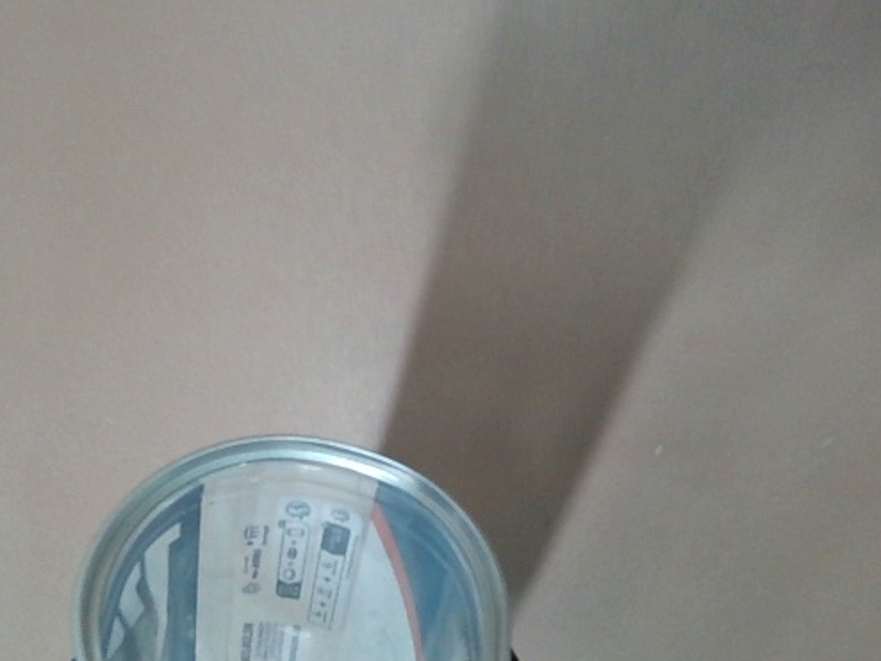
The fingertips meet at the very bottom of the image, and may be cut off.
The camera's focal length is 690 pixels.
What is the fingertip distance to the can at (293, 619)?
=> About 0.9 cm.
